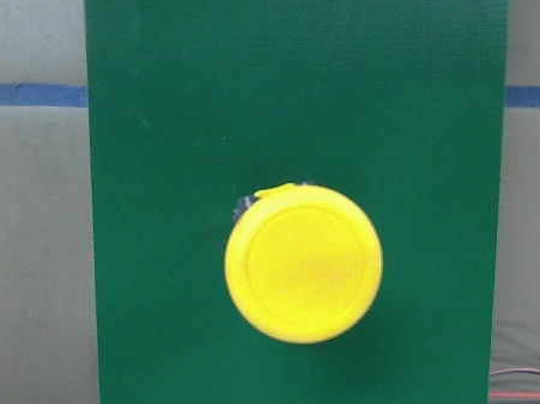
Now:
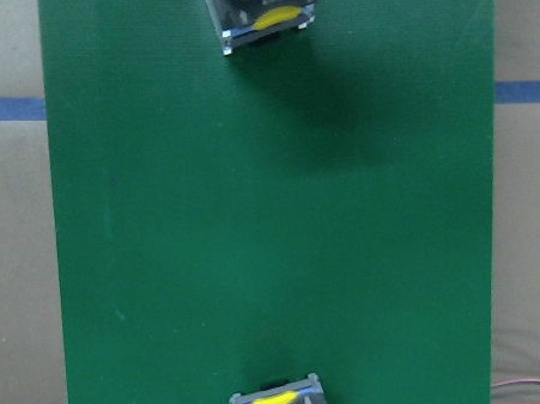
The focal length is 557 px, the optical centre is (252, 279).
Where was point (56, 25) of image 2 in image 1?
[102, 20]
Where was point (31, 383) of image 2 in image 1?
[55, 356]
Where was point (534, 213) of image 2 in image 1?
[537, 212]
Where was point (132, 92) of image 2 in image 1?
[170, 86]
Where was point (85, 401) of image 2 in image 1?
[115, 371]
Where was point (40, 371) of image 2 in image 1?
[63, 345]
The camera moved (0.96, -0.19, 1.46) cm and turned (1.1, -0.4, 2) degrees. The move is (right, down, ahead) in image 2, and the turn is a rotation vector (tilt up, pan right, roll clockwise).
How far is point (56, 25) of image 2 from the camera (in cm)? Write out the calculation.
Match in image 1: (102, 20)
Lens distortion: small
Corrected for the turn = (102, 20) rotated by (-1.1, 0.4, -2) degrees = (99, 39)
Shift in x = 99 - 56 = 43 px
Pixels from centre = 99 - 252 = -153 px
Depth = (focal length * move right - pixels from centre * move ahead) / shift = (557 * 0.96 - (-153) * 1.46) / 43 = (534.72 - (-223.38)) / 43 = 758.1 / 43 = 17.6 cm
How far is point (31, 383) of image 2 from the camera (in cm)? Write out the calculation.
Match in image 1: (55, 356)
Lens distortion: small
Corrected for the turn = (55, 356) rotated by (-1.1, 0.4, -2) degrees = (62, 373)
Shift in x = 62 - 31 = 31 px
Pixels from centre = 62 - 252 = -190 px
Depth = (focal length * move right - pixels from centre * move ahead) / shift = (557 * 0.96 - (-190) * 1.46) / 31 = (534.72 - (-277.4)) / 31 = 812.12 / 31 = 26.2 cm
